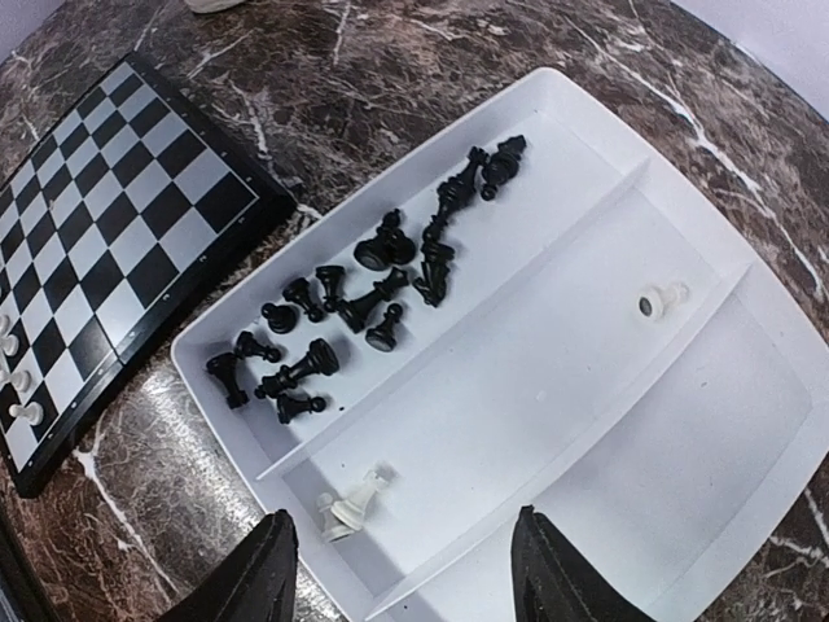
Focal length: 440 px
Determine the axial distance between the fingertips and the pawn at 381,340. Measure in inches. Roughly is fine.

5 inches

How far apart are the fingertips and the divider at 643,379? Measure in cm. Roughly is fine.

16 centimeters

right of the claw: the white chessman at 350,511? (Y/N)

N

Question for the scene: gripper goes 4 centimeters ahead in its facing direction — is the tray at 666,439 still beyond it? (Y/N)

Y

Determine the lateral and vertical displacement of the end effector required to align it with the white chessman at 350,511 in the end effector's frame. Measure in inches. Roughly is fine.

1 inch left; 3 inches down

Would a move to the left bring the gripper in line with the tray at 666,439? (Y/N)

N

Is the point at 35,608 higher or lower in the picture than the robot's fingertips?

lower

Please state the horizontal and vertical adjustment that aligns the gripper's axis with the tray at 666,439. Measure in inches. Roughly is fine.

5 inches right; 2 inches down

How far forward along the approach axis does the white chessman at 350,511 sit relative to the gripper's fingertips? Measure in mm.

70 millimeters

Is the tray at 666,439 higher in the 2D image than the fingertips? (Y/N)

Y

